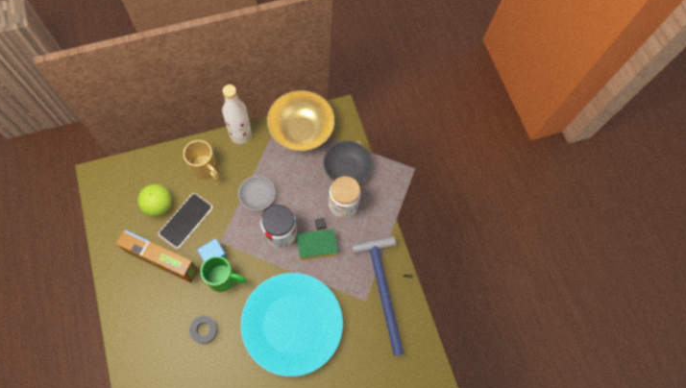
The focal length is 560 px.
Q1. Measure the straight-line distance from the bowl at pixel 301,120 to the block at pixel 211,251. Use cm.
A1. about 45 cm

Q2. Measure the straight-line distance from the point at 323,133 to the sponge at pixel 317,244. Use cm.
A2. about 32 cm

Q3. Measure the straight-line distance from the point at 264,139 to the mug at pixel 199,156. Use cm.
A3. about 18 cm

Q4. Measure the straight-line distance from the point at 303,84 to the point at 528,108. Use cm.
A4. about 119 cm

